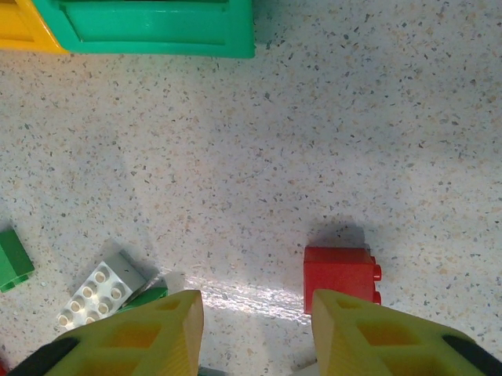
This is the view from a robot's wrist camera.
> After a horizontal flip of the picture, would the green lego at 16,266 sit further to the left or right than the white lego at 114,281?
right
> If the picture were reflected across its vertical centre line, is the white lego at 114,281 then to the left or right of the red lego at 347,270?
right
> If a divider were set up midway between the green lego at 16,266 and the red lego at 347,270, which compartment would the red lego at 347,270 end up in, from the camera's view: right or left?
right
